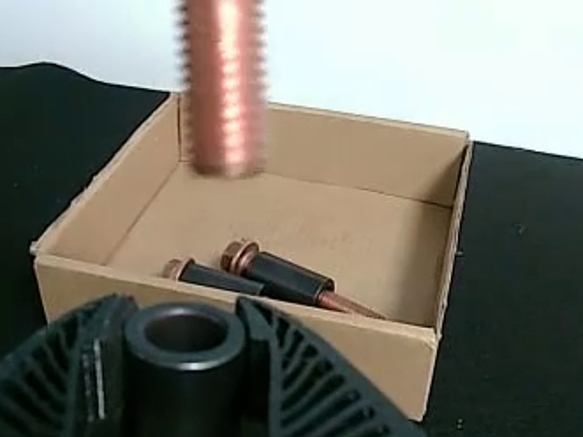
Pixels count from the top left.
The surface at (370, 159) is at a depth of 39.8 cm.
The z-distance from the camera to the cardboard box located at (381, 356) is 28.4 cm.
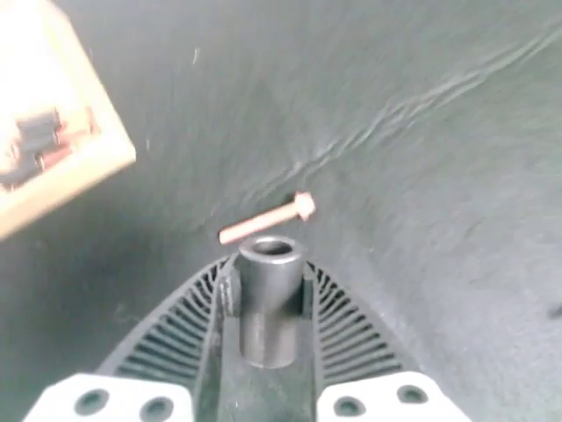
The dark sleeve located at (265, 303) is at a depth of 12.4 cm.
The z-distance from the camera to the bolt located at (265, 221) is 30.7 cm.
